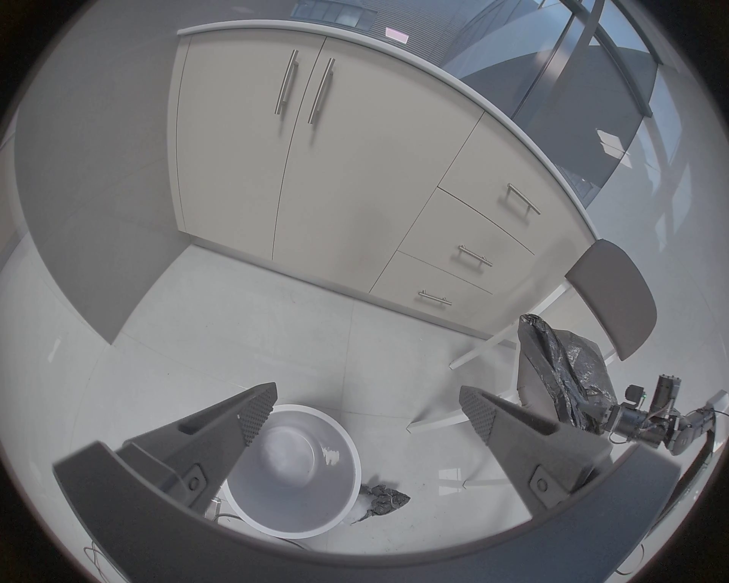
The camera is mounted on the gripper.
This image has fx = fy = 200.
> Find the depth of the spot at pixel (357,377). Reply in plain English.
Measured from the camera, the spot at pixel (357,377) is 63.8 cm away.
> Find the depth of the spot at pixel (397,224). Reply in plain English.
Measured from the camera, the spot at pixel (397,224) is 53.8 cm away.
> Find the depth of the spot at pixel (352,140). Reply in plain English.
Measured from the camera, the spot at pixel (352,140) is 38.3 cm away.
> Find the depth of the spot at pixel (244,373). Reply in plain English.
Measured from the camera, the spot at pixel (244,373) is 49.9 cm away.
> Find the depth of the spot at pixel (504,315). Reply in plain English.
Measured from the camera, the spot at pixel (504,315) is 79.7 cm away.
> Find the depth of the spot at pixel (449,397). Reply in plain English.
Measured from the camera, the spot at pixel (449,397) is 71.9 cm away.
